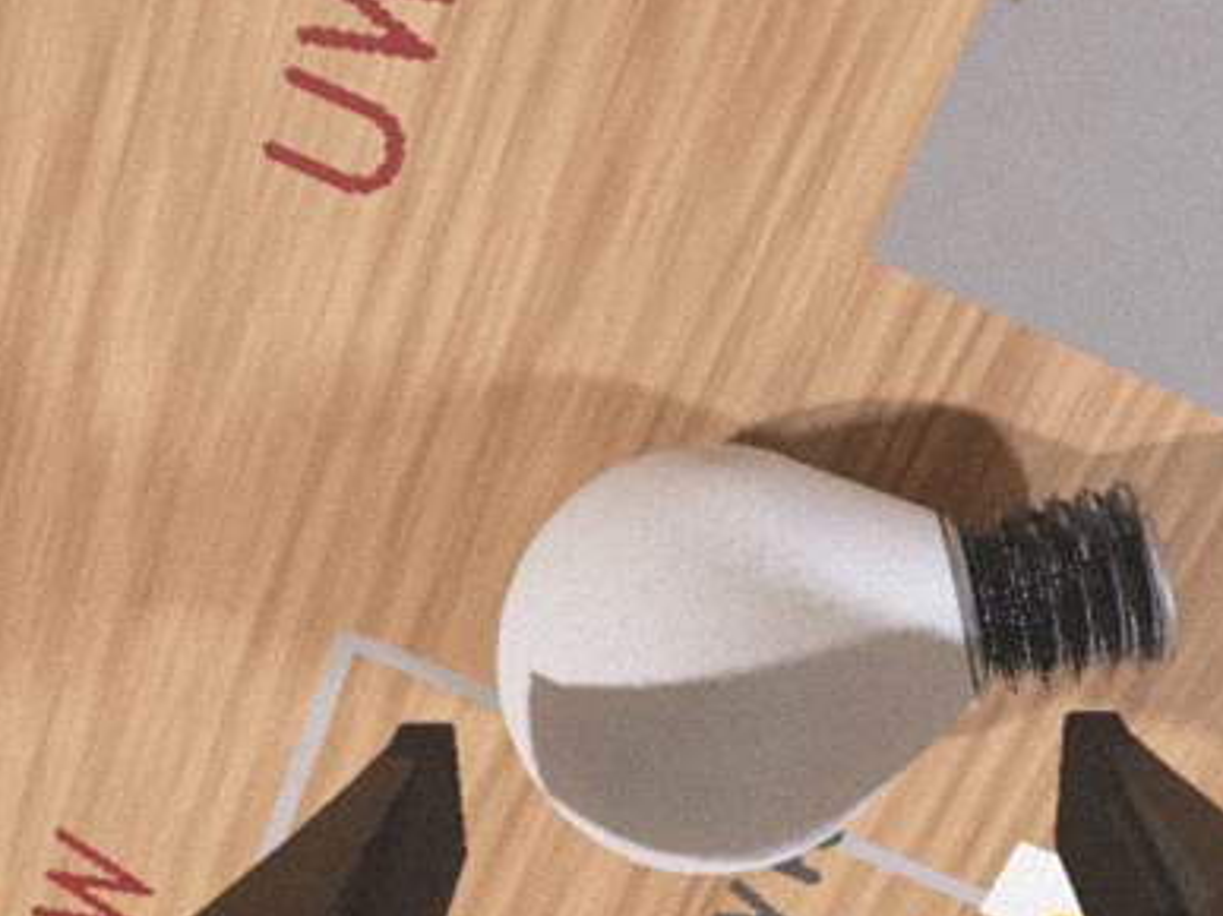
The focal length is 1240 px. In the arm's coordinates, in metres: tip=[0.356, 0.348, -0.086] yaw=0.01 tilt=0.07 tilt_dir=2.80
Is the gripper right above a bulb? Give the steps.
Bulb: pixel (794, 642)
Going straight down, the gripper lands at: (761, 775)
Offset right in the image ≈ 0.004 m
Offset up in the image ≈ 0.015 m
Image right, in the arm's axes = (cos(yaw), sin(yaw)) = (cos(0.01), sin(0.01)) = (1.000, 0.010)
Image up, in the arm's axes = (-sin(yaw), cos(yaw)) = (-0.010, 1.000)
Move = offset right × image right + offset up × image up = 0.004 × (1.000, 0.010) + 0.015 × (-0.010, 1.000) = (0.004, 0.015) m
New position = tip + move = (0.356, 0.348) + (0.004, 0.015) = (0.360, 0.363) m
Length of the move = √(0.004² + 0.015²) = 0.016 m
Lined up (within 0.02 m)? 0.016 < 0.02, so yes
